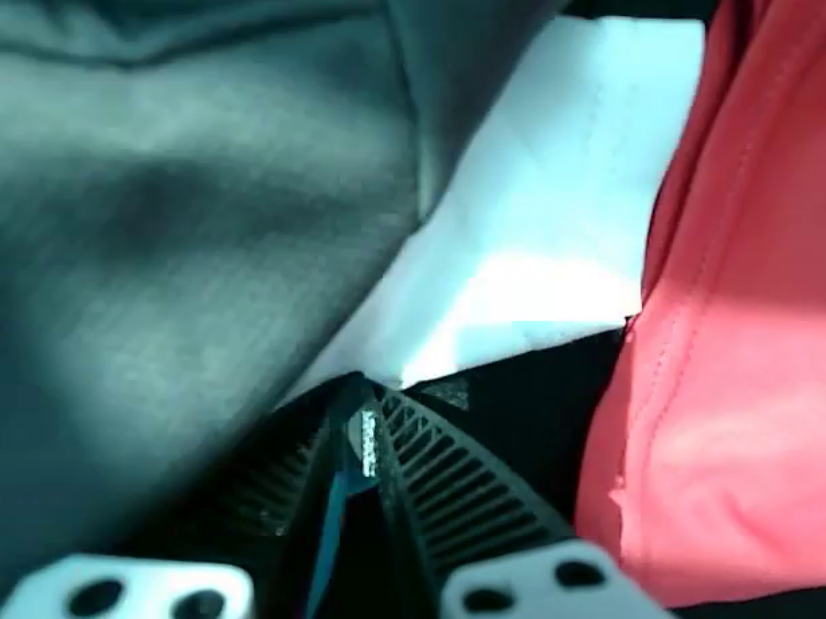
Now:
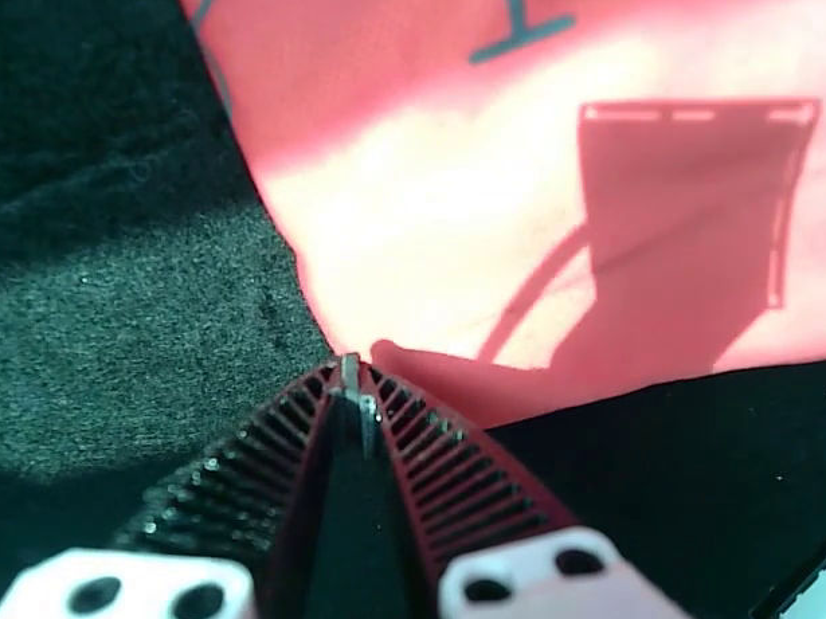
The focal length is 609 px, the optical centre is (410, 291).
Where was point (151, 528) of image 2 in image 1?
on the gripper
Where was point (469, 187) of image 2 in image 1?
out of view
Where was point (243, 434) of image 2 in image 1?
on the gripper
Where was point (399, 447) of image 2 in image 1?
on the gripper
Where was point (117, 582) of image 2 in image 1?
on the gripper
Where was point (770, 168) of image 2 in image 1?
out of view
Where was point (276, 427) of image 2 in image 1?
on the gripper
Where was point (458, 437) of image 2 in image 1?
on the gripper
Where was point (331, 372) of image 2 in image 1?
on the gripper
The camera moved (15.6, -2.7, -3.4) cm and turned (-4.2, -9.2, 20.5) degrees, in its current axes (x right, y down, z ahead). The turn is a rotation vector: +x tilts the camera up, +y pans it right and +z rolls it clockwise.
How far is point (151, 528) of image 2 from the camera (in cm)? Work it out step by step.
In image 1: it moves with the camera, so can't triangulate
Depth by eye ≈ 8.2 cm
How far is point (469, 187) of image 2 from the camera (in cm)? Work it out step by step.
In image 1: out of view, so can't triangulate
Depth by eye ≈ 13.4 cm
